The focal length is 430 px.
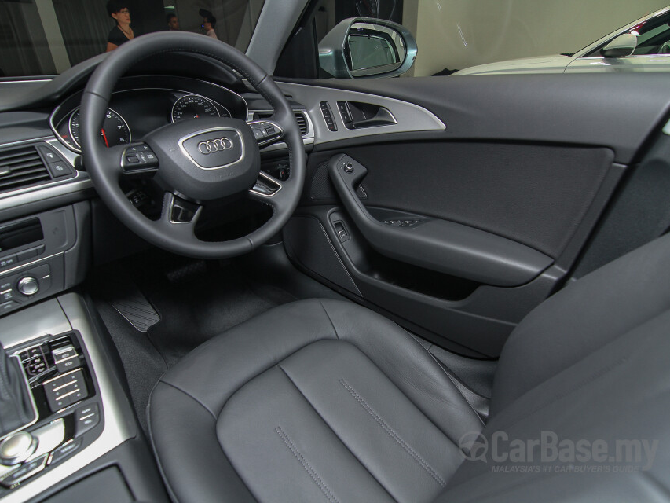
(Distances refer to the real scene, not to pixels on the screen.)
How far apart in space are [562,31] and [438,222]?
151 centimetres

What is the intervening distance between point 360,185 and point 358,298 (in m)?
0.38

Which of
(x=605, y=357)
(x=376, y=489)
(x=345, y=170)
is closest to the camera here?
(x=605, y=357)

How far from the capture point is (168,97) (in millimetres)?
1160

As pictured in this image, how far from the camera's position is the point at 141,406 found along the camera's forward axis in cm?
106

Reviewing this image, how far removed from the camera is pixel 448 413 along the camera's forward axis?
0.87 metres

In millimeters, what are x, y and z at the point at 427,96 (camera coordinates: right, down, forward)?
(255, -427, 1177)

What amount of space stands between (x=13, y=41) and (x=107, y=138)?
50 cm

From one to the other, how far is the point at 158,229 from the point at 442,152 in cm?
75

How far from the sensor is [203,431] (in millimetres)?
797

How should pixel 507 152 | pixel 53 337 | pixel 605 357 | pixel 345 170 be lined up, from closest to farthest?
pixel 605 357 < pixel 53 337 < pixel 507 152 < pixel 345 170

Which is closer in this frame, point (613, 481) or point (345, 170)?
point (613, 481)

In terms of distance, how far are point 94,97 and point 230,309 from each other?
0.95m

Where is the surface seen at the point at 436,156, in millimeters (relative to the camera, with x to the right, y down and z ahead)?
(280, -263, 1180)

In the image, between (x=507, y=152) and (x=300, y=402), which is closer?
(x=300, y=402)

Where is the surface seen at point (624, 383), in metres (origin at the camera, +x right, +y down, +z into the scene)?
(0.25, 0.11, 0.37)

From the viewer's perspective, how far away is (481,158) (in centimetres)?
109

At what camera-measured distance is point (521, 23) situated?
2.51m

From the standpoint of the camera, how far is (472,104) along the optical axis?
109cm

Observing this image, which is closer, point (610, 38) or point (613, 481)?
point (613, 481)

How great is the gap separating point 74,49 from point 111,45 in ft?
0.55

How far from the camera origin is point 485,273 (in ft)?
3.54

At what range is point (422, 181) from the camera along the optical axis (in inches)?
48.9
